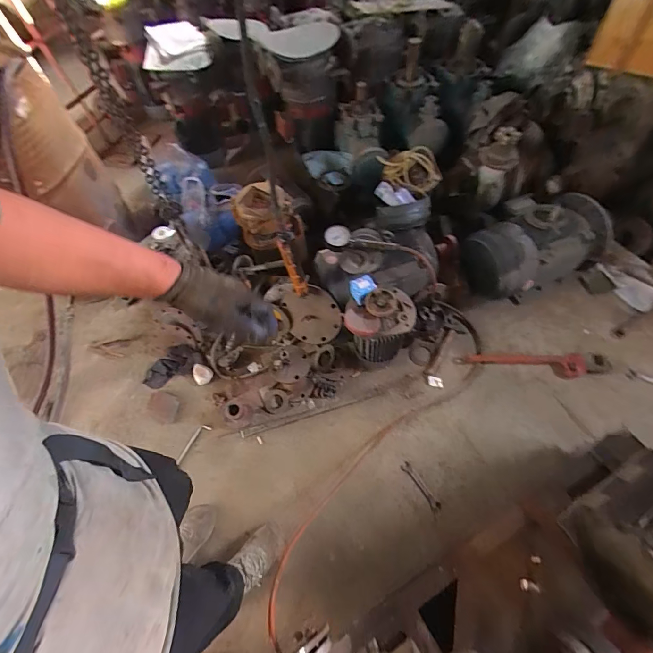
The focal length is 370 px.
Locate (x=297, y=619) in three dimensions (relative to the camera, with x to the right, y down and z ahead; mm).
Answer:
(-85, 876, 1096)

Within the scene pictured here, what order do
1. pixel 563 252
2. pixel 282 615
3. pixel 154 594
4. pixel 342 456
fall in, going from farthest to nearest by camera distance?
pixel 563 252, pixel 342 456, pixel 282 615, pixel 154 594

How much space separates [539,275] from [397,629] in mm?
1379

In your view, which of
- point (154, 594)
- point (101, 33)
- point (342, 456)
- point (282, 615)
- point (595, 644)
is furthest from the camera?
point (101, 33)

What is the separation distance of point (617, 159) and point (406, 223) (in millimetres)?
1115

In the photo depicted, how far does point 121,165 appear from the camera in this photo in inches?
84.51

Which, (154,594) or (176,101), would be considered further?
(176,101)

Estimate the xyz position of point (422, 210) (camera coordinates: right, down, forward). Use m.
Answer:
(0.377, -0.454, 1.432)

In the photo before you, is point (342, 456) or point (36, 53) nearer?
point (342, 456)

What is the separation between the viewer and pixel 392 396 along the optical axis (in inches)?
56.49

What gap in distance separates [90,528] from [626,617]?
1.085 m

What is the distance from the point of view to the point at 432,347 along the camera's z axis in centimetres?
152.6

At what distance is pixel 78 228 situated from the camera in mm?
420

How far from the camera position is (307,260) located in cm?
169.5

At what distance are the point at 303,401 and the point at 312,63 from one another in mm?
1458

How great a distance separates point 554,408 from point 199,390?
1380 millimetres

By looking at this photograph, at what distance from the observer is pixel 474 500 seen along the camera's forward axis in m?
1.225

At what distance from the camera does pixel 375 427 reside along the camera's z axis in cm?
137.4

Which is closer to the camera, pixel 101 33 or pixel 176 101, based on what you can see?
pixel 176 101

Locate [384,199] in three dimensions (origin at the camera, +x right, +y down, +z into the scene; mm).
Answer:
(251, -546, 1578)

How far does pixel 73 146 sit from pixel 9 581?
164.5cm

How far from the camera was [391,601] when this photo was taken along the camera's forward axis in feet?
3.449

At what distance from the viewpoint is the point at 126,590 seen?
378mm
